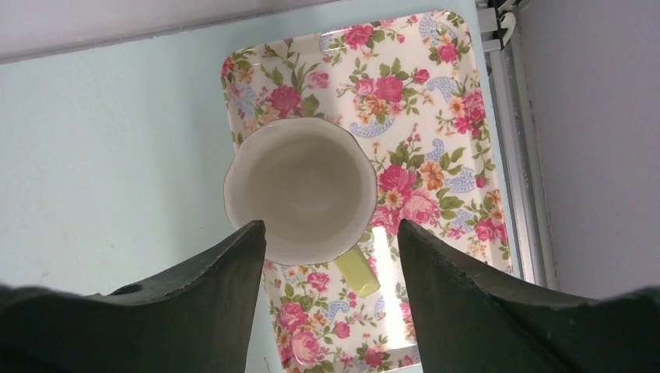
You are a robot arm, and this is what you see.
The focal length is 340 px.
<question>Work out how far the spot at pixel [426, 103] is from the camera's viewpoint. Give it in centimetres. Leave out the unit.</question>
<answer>29.4</answer>
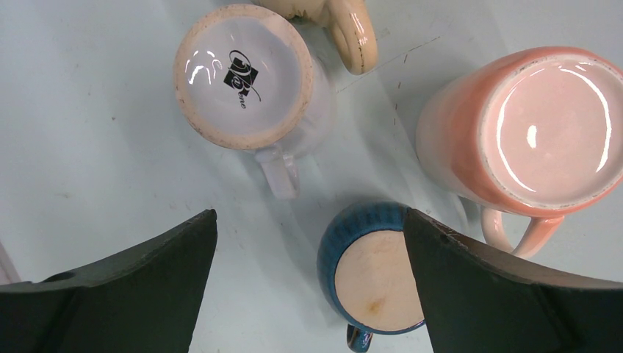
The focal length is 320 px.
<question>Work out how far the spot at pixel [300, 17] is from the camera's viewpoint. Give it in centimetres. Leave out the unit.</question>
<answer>18.6</answer>
